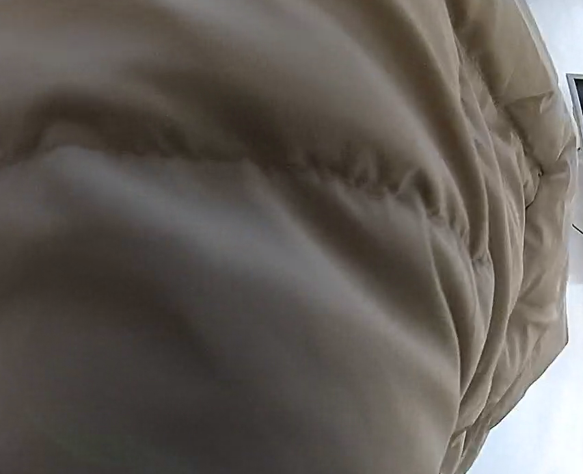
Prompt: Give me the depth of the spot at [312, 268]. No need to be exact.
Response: ~6 centimetres

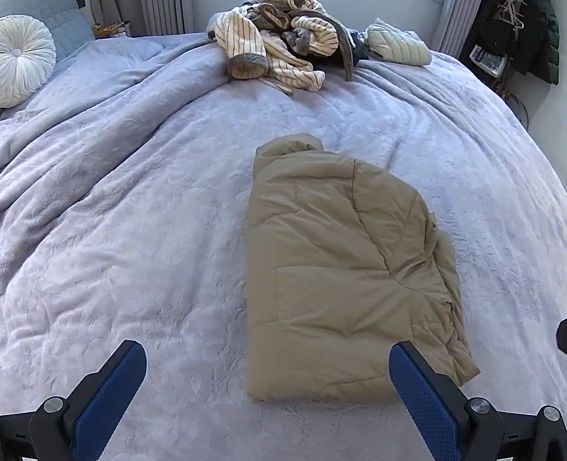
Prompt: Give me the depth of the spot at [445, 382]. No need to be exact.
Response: ~8 centimetres

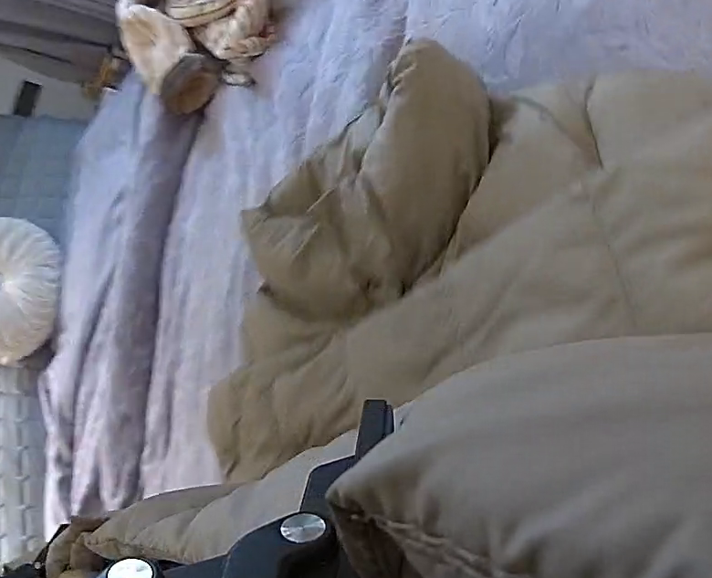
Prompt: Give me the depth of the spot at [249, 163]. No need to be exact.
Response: ~66 centimetres

